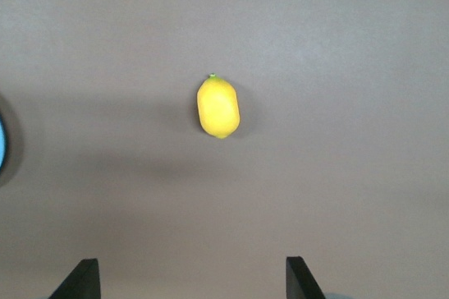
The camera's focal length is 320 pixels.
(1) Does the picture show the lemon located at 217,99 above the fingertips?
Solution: Yes.
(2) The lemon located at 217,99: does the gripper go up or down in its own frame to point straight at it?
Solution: Up.
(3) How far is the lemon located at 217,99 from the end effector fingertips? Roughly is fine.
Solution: 30 cm.
